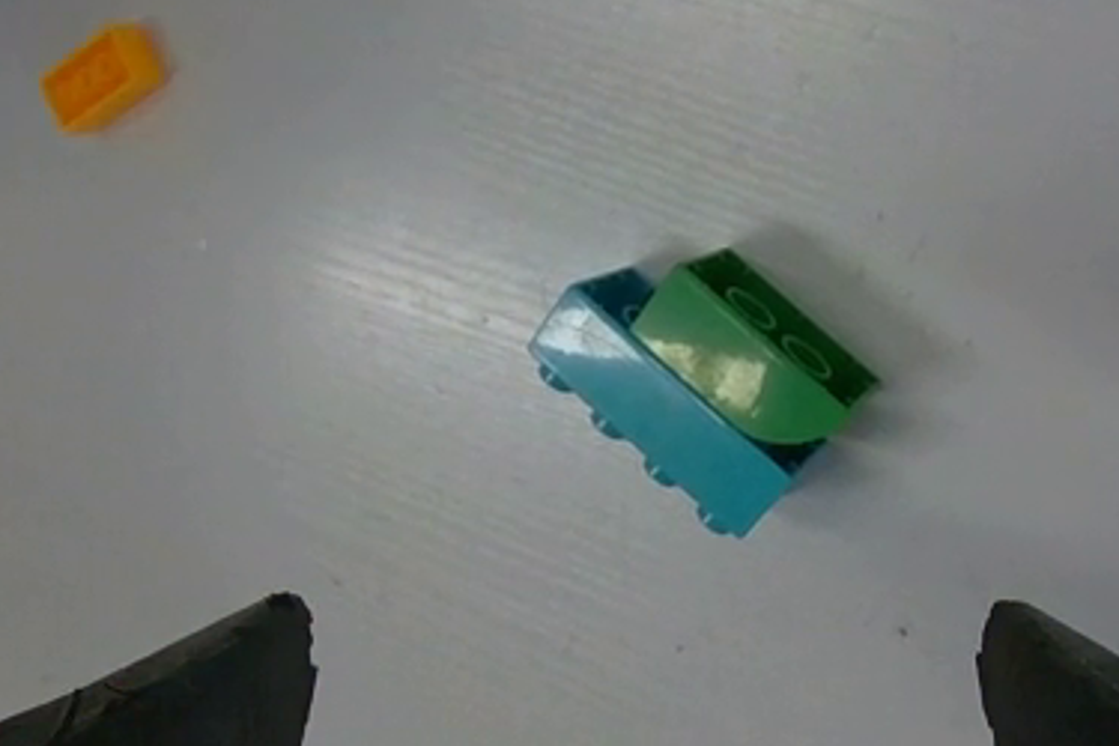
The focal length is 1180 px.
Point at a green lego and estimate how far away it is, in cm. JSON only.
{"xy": [723, 326], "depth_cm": 24.0}
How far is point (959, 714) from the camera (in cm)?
28.0
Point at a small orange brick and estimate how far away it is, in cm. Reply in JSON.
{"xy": [111, 70], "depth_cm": 30.6}
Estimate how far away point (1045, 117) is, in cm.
23.6
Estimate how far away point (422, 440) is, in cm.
31.3
